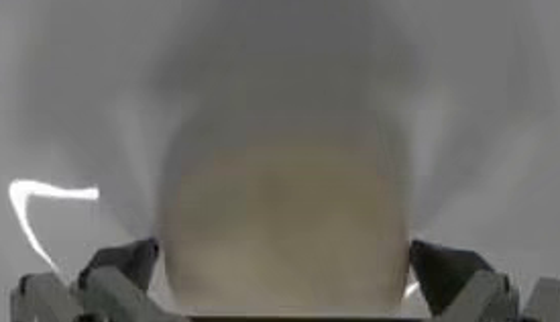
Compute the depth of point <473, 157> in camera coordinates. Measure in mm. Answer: 246mm
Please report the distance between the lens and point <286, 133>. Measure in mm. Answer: 235mm
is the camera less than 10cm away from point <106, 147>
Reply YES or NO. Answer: NO
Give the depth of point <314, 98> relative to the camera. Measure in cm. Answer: 23.5cm
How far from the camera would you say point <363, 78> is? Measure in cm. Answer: 23.6cm
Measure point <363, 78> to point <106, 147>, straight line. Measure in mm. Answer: 93mm
